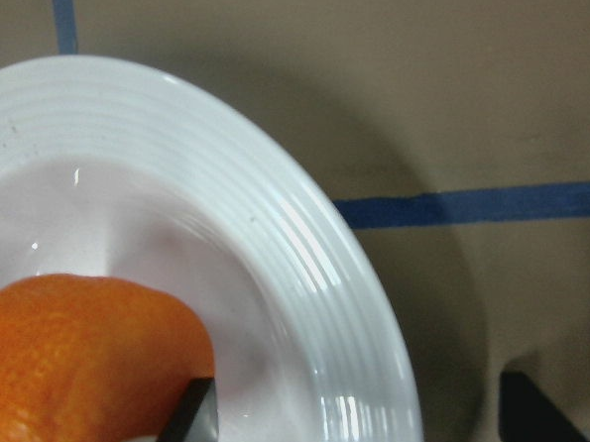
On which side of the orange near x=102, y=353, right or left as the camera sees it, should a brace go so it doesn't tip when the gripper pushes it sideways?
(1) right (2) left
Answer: 2
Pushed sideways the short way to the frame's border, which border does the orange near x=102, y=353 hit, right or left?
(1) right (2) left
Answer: 2
